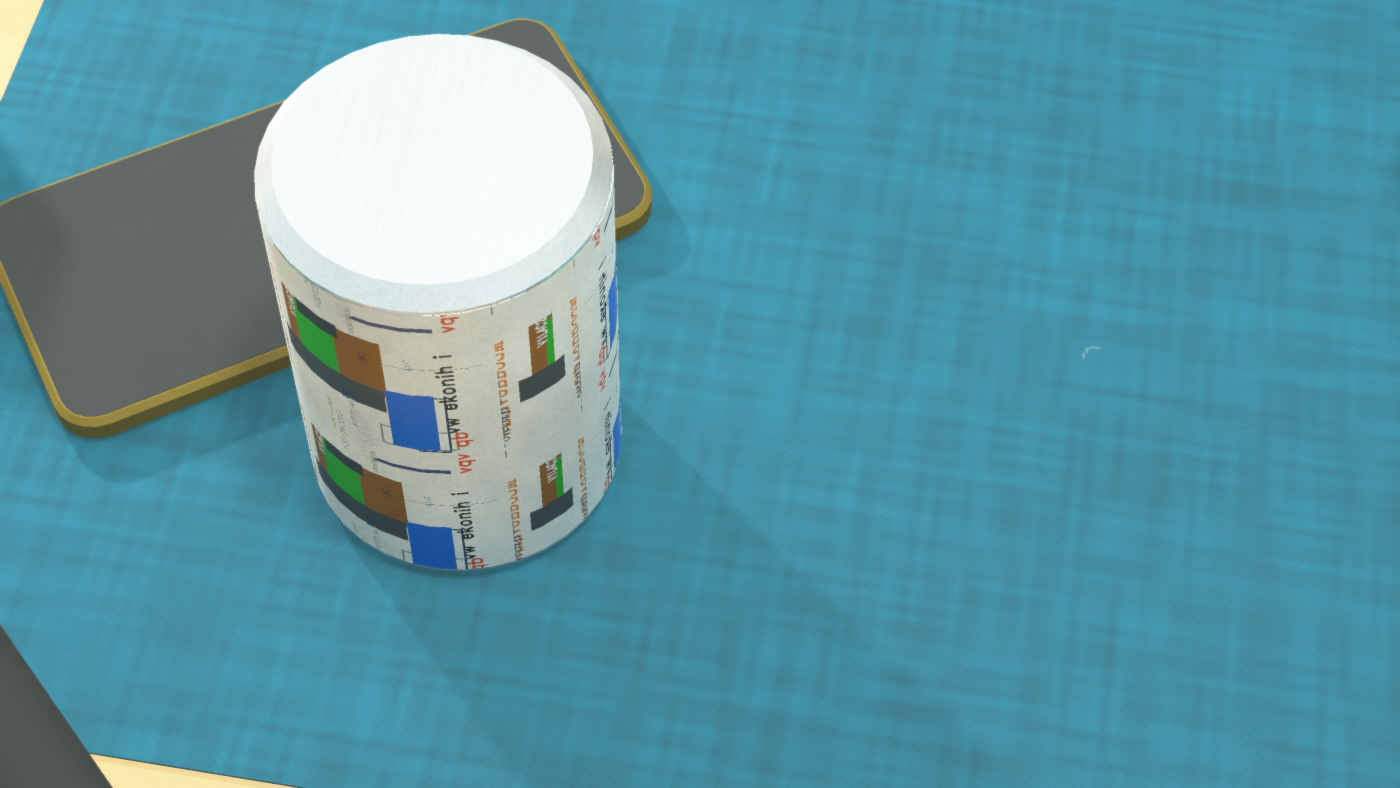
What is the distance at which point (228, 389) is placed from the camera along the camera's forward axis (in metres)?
0.618

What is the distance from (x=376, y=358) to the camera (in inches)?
20.43

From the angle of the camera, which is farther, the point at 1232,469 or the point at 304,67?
the point at 304,67

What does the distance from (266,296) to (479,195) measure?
0.129m

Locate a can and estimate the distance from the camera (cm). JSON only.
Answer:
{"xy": [448, 295], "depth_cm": 50.3}

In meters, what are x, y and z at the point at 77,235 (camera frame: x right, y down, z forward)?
(-0.156, -0.040, 0.636)

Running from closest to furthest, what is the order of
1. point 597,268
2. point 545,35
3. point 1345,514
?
1. point 597,268
2. point 1345,514
3. point 545,35

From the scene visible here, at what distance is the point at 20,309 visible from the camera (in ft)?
2.045

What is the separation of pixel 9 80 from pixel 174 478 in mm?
138

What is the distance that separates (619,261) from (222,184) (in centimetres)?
10.3

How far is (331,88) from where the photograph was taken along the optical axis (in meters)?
0.530

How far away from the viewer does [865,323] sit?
633 mm

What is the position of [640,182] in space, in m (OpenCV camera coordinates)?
(-0.015, -0.054, 0.647)

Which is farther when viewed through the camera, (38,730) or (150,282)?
(150,282)

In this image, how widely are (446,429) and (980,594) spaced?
136mm

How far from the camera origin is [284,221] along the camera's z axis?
0.511 metres

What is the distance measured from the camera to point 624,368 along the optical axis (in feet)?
2.050

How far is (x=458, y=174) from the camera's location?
0.518m
